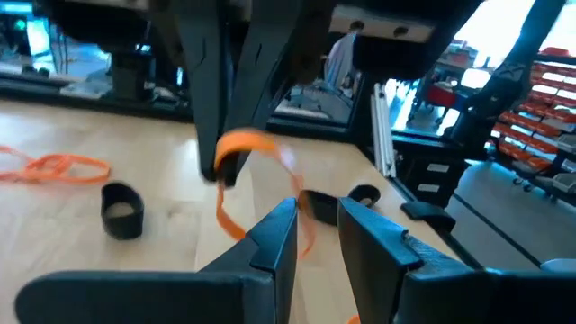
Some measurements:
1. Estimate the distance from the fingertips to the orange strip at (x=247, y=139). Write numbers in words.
forty millimetres
